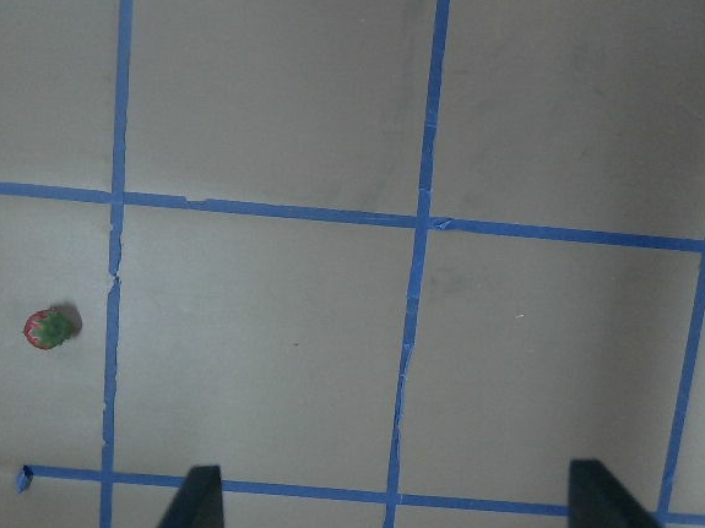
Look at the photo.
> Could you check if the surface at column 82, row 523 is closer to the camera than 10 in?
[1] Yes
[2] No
2
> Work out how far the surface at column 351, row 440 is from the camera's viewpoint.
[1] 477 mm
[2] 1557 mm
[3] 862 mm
1
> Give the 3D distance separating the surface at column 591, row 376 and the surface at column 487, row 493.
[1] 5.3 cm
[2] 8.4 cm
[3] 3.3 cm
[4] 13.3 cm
4
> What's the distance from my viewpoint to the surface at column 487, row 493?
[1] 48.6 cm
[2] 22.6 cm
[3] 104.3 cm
1
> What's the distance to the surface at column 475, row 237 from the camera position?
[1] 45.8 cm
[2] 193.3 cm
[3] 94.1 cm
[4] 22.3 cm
1
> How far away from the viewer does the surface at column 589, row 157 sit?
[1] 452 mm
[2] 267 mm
1
